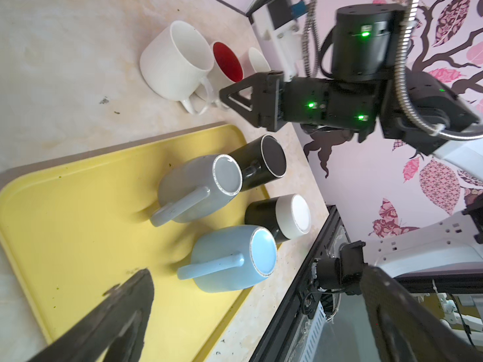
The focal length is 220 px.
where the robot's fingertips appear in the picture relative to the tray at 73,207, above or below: below
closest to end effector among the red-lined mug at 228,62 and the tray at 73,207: the tray
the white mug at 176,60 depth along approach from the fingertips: 286 millimeters
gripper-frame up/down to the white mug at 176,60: up by 60 millimeters
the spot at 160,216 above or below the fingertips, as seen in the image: above
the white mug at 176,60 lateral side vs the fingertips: left
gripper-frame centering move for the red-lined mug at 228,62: left by 58 millimeters; up by 45 millimeters
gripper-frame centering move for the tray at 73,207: left by 194 millimeters; down by 63 millimeters
